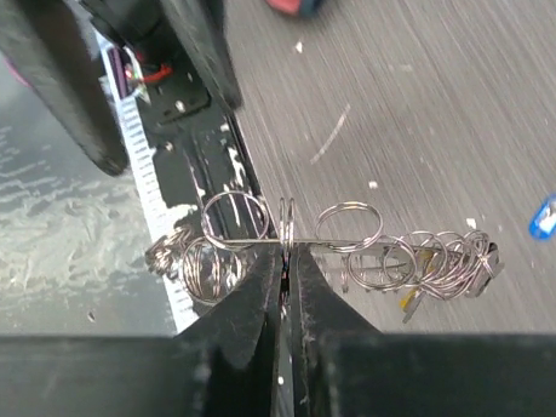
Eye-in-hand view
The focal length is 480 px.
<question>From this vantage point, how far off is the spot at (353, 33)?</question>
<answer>Approximately 54.5 centimeters.</answer>
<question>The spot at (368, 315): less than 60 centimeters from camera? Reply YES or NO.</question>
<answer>YES.</answer>
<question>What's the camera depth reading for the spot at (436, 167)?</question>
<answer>Approximately 49.1 centimeters.</answer>
